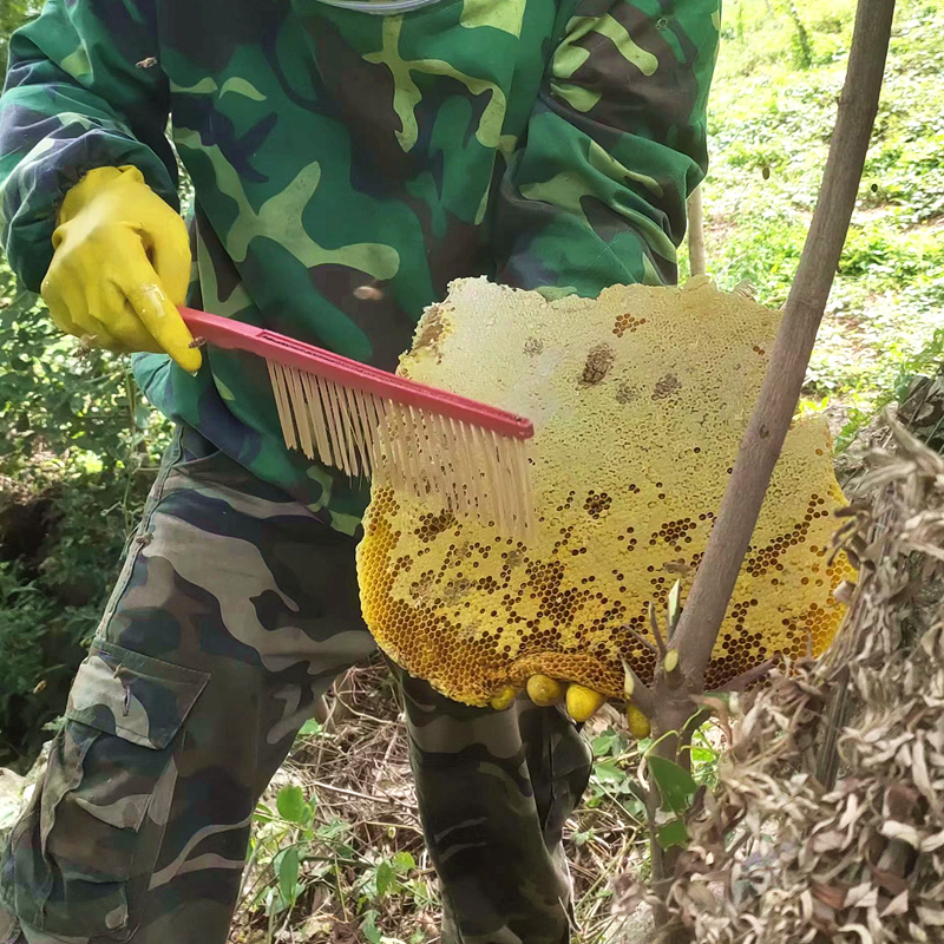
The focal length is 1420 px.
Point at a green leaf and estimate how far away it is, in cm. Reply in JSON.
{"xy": [289, 874], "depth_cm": 146.6}
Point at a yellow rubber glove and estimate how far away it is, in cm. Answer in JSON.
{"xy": [120, 268], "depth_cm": 105.9}
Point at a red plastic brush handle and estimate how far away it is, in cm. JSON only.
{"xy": [351, 372], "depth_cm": 97.7}
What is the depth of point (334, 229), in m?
1.207
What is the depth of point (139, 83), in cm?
120.9
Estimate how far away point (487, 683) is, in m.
0.993
